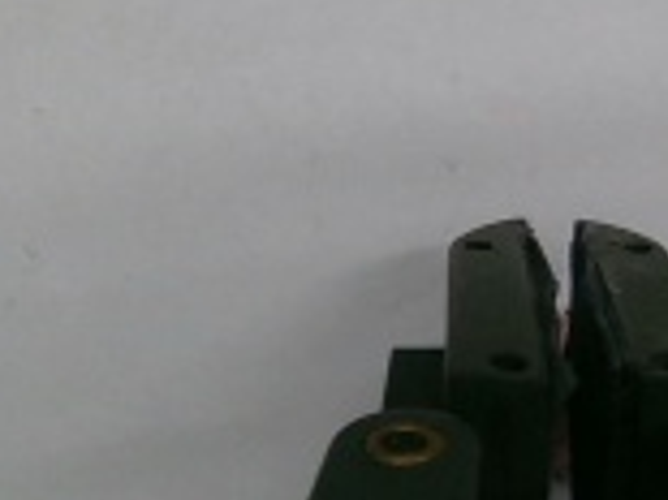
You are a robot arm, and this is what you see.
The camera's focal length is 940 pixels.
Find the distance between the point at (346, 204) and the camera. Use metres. About 0.116m.
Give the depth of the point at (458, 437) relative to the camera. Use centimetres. About 7.0cm.
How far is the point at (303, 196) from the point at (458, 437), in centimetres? About 5.2cm.
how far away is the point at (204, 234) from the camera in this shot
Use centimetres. About 11.6cm.
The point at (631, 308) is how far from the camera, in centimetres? About 8.2cm.
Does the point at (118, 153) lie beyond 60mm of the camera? Yes.
